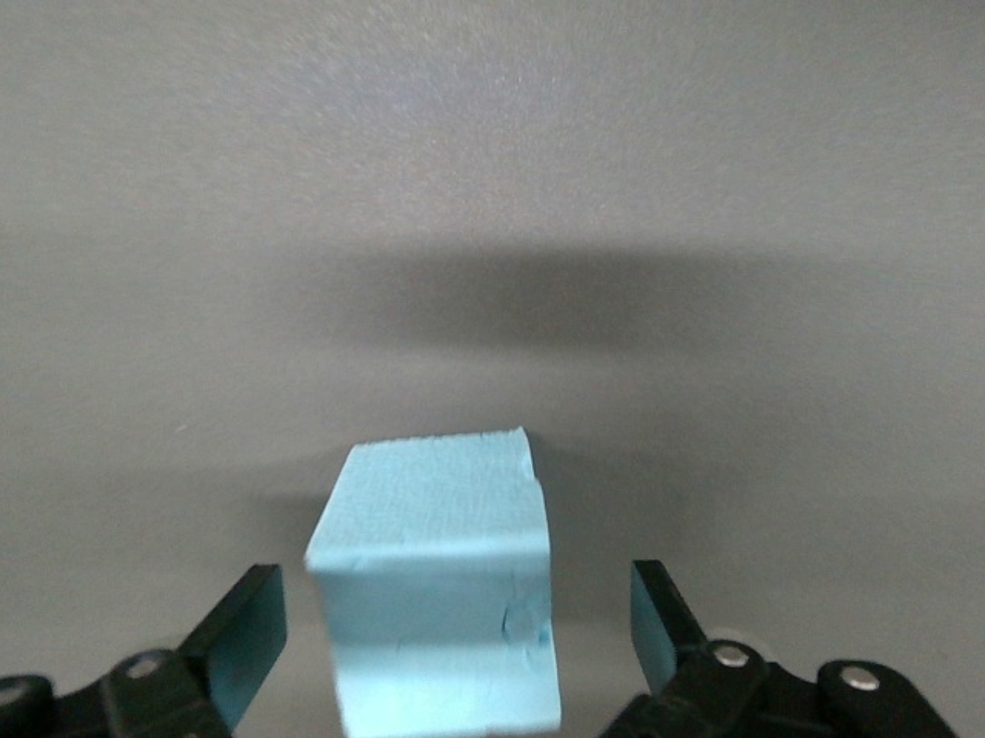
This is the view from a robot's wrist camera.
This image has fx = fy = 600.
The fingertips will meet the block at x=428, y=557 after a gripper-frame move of 0.005 metres left, 0.025 metres up and 0.030 metres back.
